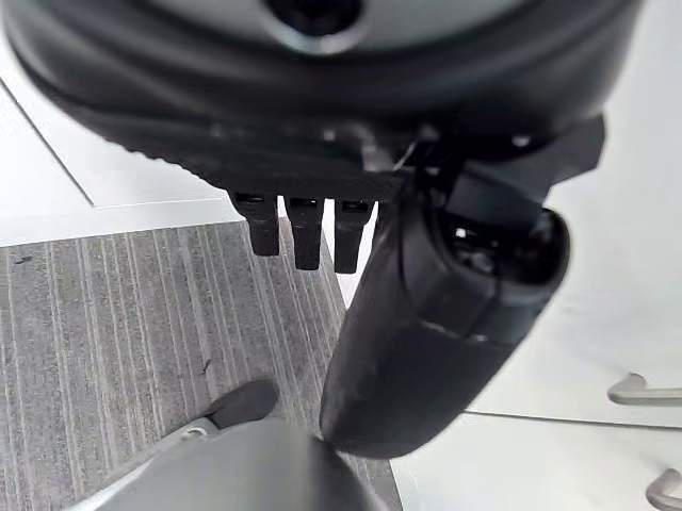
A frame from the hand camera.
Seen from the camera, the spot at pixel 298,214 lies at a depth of 10.9 centimeters.
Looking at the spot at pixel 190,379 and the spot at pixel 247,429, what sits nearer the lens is the spot at pixel 247,429.
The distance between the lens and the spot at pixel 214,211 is 62.5 centimeters.
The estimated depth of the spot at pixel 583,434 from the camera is 23.4 centimeters.
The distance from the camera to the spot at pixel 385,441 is 6.4 centimeters.
